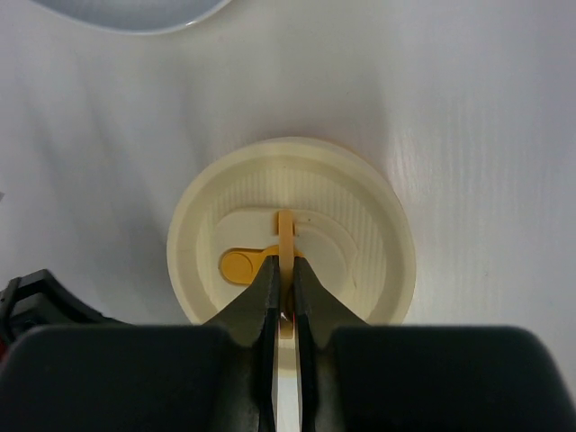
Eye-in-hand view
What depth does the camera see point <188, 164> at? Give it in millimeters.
223
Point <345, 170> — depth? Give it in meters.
0.14
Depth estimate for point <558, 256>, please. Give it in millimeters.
199
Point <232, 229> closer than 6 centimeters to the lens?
no
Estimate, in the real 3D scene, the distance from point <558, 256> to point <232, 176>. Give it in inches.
7
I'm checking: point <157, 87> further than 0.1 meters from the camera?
yes
